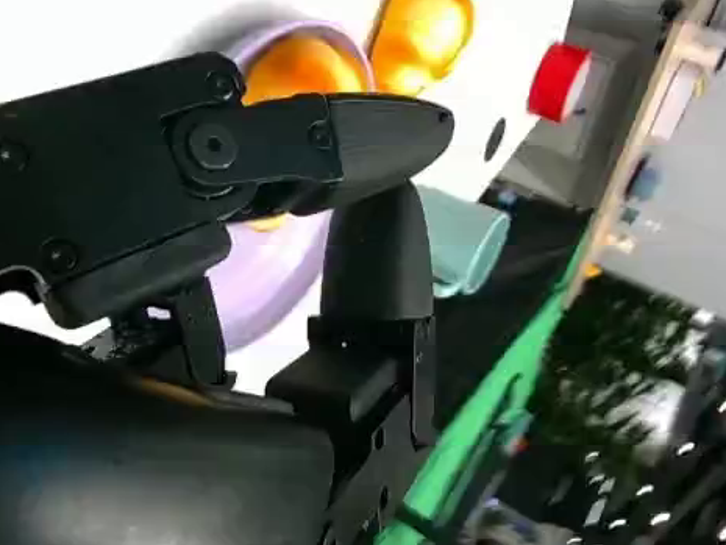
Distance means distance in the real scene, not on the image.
Prompt: Calculate the distance from pixel column 672, row 88 to pixel column 127, row 16. Round it.
Response: Roughly 6 feet in a straight line.

Prompt: Which is closest to the camera between the plate and pixel column 709, row 455? It may not be in the frame, in which case answer not visible.
Response: The plate is nearer.

